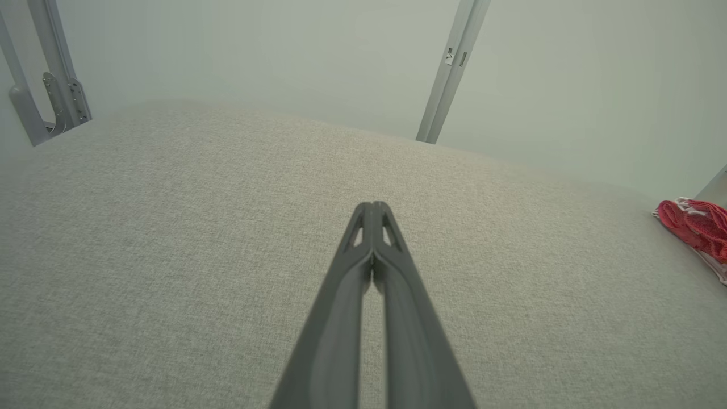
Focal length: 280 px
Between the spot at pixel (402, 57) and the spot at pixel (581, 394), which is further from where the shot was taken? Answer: The spot at pixel (402, 57)
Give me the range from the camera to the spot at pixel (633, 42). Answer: 66.1 centimetres
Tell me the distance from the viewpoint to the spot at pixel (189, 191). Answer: 26.6 centimetres
